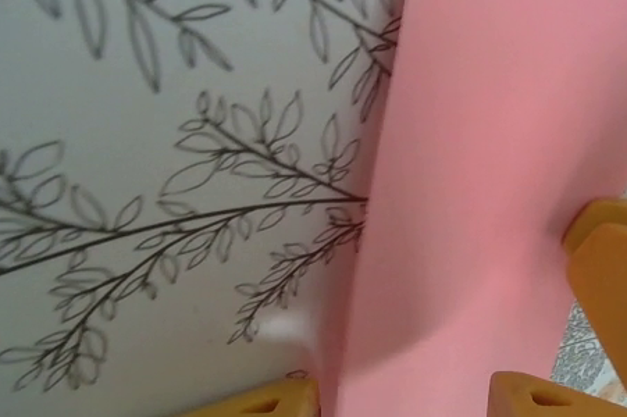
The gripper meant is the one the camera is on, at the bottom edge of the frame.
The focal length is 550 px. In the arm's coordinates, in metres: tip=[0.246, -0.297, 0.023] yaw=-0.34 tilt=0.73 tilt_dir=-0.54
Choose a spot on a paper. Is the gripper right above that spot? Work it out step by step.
Paper: pixel (566, 86)
Spot straight below the gripper: (360, 359)
Gap right in the image ≈ 0.054 m
Gap up in the image ≈ 0.039 m
Image right, in the arm's axes = (cos(yaw), sin(yaw)) = (cos(-0.34), sin(-0.34)) = (0.943, -0.333)
Image up, in the arm's axes = (-sin(yaw), cos(yaw)) = (0.333, 0.943)
Move = gap right · image right + gap up · image up = 0.054 · (0.943, -0.333) + 0.039 · (0.333, 0.943) = (0.064, 0.019) m
Target = tip + move = (0.246, -0.297) + (0.064, 0.019) = (0.310, -0.278) m
Distance to move = √(0.064² + 0.019²) = 0.067 m
Lined up (within 0.02 m)? 0.067 ≥ 0.02, so no
